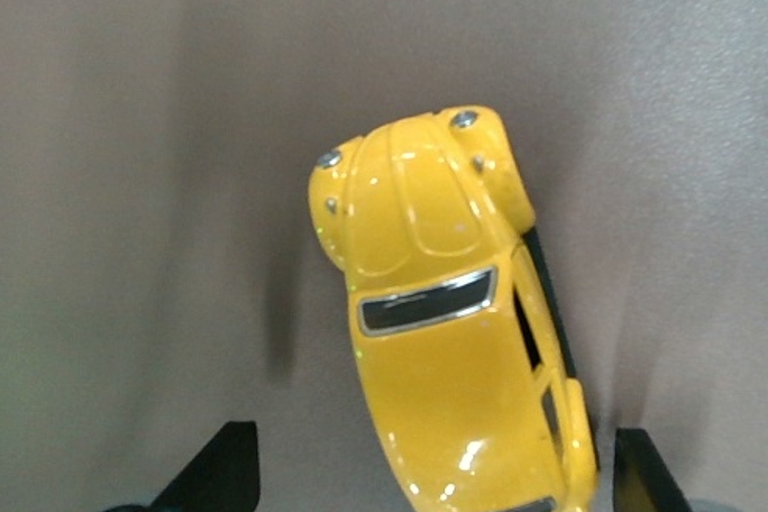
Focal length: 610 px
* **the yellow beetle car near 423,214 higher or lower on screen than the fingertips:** higher
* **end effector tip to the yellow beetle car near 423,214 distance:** 7.6 centimeters
